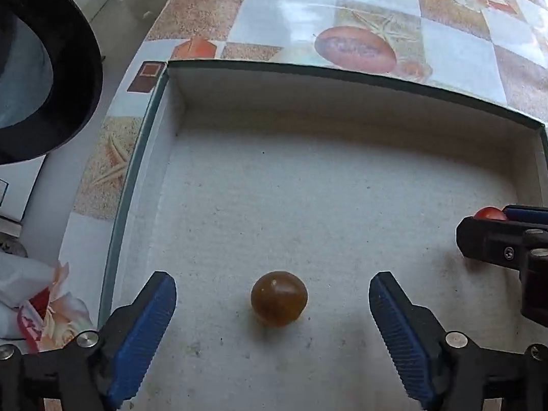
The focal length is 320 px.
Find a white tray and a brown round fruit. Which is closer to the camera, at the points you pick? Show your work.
White tray: at (335, 178), depth ≈ 15.2 cm
Brown round fruit: at (278, 293), depth ≈ 11.5 cm
Compare the depths: 11.5 < 15.2
Closer: brown round fruit
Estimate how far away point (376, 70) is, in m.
0.176
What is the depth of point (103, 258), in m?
0.145
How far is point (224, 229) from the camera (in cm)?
14.5
